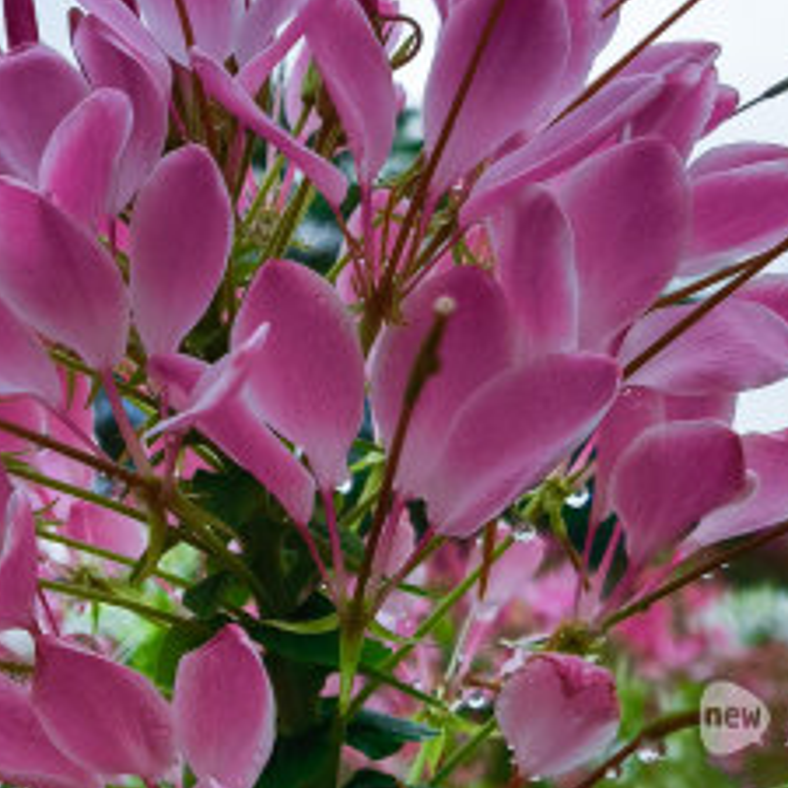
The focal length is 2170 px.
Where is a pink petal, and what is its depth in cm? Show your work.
Location: (306, 362)
Opposite edges: (278, 260), (334, 481)
Size in the image = sqrt((334 - 278)^2 + (481 - 260)^2) = 228 px
Actual size ≈ 3.0 cm
Distance = focal length * actual size / size in the image = 2170 * 3.0 / 228 = 28.6 cm
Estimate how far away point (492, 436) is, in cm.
28.7
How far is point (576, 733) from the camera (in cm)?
29.7
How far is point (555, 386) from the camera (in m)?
0.28
